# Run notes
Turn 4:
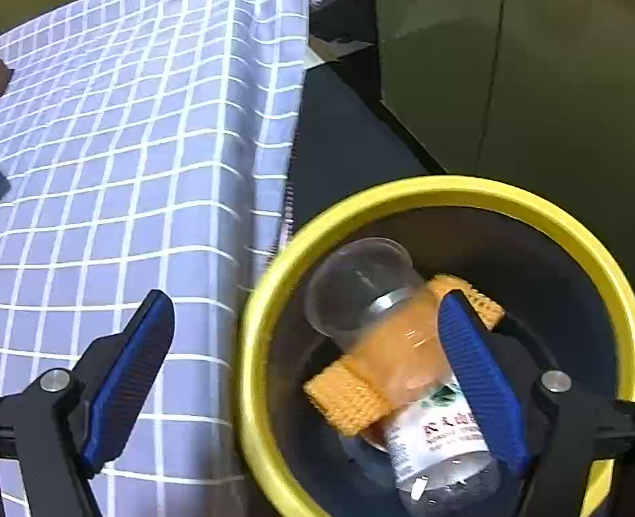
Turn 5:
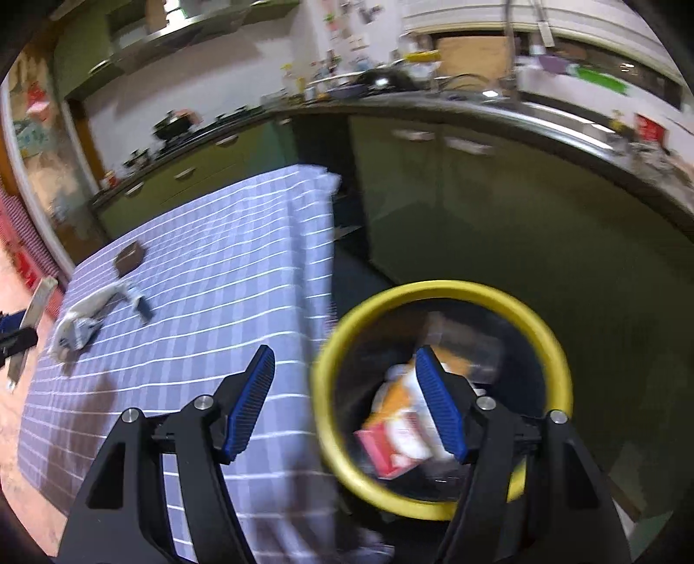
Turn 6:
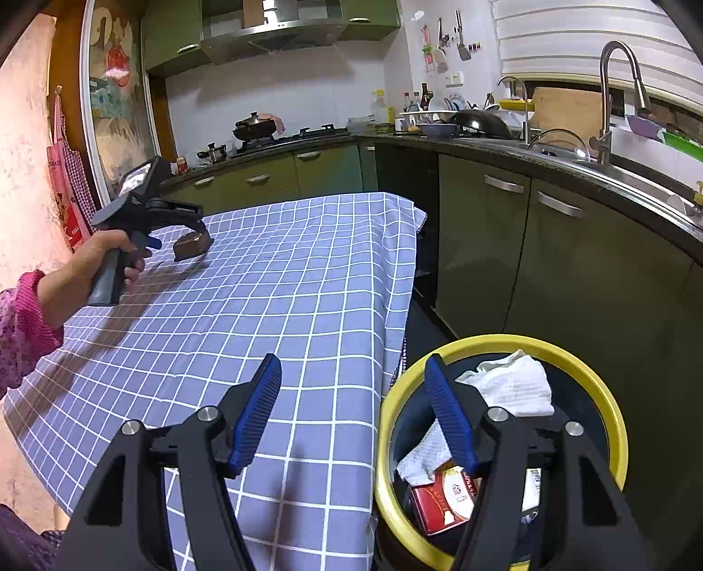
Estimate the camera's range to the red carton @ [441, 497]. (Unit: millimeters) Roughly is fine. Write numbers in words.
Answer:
one hundred sixty-seven millimetres
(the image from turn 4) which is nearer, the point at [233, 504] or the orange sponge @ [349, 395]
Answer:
the point at [233, 504]
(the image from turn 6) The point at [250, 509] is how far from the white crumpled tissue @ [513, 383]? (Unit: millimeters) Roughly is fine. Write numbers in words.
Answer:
two hundred thirty millimetres
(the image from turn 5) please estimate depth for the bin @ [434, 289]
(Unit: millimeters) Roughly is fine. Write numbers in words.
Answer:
two hundred seventy-seven millimetres
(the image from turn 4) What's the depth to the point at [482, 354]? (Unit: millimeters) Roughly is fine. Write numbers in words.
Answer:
ninety-two millimetres
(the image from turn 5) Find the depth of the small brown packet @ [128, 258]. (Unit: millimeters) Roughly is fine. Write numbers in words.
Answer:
three hundred fifty-four millimetres
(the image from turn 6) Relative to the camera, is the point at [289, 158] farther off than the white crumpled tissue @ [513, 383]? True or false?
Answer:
true
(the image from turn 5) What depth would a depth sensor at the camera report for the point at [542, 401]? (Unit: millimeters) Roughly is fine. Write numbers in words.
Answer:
one hundred seventy-seven millimetres
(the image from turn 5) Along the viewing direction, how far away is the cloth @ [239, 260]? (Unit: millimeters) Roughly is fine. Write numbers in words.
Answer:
three hundred three millimetres
